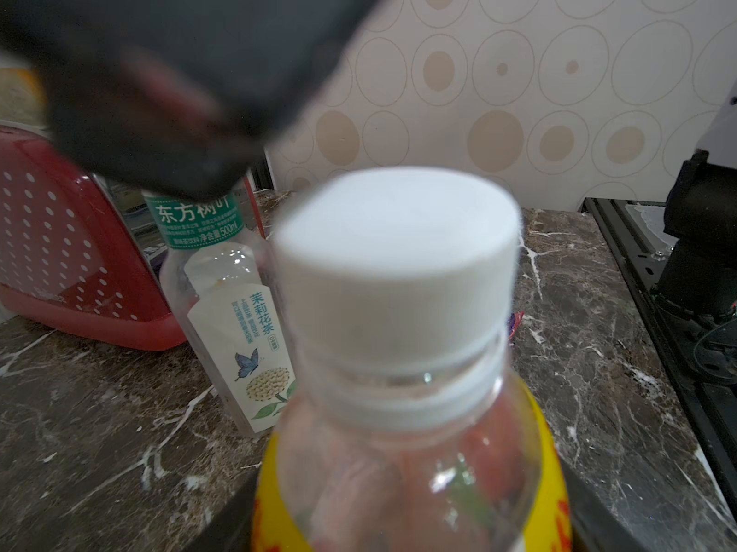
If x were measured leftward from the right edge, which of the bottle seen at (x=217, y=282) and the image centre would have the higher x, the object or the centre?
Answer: the object
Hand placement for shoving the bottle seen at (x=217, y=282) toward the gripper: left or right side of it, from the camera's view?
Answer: left
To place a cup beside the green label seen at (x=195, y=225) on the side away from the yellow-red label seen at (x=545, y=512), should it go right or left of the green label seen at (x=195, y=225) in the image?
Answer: left
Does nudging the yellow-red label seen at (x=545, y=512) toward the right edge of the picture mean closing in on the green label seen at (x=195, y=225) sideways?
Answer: no
